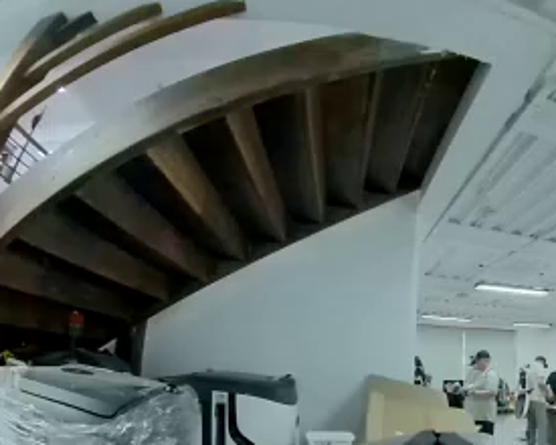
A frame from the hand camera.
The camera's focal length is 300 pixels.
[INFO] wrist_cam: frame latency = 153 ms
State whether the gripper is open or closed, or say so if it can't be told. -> It can't be told, because no gripper fingers are clearly visible in the photo.
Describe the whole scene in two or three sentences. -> The underside of a curved wooden staircase sweeps across the upper part of a white-walled room. Below it are grey and white equipment, some of it under clear plastic wrap, and a tan panel or box. At the right, a few people stand in a bright area with ceiling lights.
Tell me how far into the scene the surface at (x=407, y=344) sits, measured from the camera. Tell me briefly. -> Maybe 1.81 meters.
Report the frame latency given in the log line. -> 153 ms
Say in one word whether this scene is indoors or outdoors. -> Indoors
